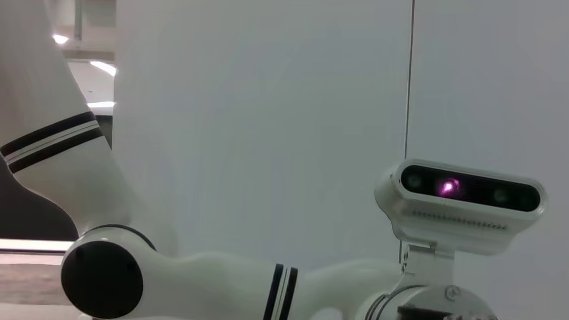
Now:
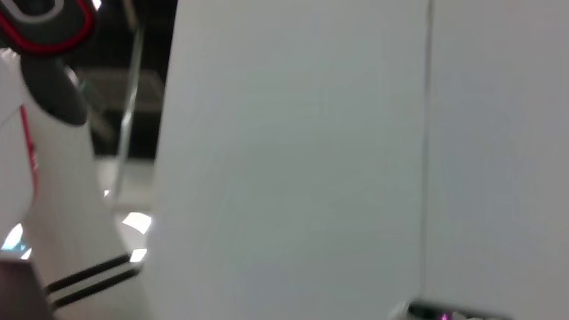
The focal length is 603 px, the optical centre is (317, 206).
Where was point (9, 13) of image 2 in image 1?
out of view
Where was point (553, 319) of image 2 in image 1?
[542, 149]
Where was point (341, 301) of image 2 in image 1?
[328, 140]
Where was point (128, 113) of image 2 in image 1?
out of view
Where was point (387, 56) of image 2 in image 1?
out of view
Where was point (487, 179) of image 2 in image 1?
[482, 1]
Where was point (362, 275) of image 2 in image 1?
[349, 113]
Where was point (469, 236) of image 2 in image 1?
[461, 66]
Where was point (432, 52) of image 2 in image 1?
out of view
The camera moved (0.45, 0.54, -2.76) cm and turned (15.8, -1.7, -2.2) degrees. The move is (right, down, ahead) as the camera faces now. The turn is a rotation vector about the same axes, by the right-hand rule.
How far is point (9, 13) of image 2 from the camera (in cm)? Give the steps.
Same point in image 1: out of view, so can't triangulate
Depth ≈ 26.3 cm
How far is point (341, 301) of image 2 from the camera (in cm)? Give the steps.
Same point in image 1: (328, 140)
Lens distortion: small
Corrected for the turn = (328, 140) rotated by (-15.8, 1.7, 2.2) degrees = (346, 308)
Disparity in y = 308 - 301 = 7 px, too small to triangulate
Depth ≈ 77.9 cm
